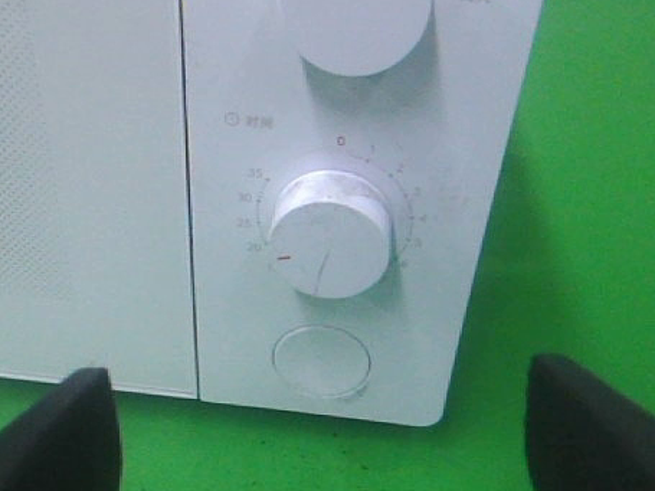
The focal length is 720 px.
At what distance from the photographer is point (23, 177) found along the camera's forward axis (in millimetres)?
221

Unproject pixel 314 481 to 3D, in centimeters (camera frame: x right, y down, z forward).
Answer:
(-0.5, 8.8, 27.1)

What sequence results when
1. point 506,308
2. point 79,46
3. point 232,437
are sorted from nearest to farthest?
point 79,46
point 232,437
point 506,308

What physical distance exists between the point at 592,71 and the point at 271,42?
47.7 cm

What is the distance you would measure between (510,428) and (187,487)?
0.13m

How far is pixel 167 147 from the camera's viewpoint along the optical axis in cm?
21.1

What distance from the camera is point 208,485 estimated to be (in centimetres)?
26.5

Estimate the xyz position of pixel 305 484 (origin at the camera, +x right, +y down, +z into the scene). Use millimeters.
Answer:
(-8, 88, 270)

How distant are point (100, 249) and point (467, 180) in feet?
0.39

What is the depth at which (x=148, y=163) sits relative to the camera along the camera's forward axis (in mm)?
214

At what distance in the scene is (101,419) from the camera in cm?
12.4

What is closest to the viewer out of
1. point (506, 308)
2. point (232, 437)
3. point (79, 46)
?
point (79, 46)

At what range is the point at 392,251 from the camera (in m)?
0.23

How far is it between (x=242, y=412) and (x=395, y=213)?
119 mm

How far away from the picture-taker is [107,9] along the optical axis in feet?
0.61

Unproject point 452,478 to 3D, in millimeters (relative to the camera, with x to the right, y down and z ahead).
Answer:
(47, 88, 278)

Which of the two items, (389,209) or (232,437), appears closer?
(389,209)

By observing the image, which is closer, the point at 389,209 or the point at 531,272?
the point at 389,209

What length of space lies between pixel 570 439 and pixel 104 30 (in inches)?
6.06

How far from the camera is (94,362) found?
0.878 ft

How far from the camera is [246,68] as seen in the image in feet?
0.63

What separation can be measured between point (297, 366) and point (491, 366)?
107 mm

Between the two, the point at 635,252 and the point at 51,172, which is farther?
the point at 635,252
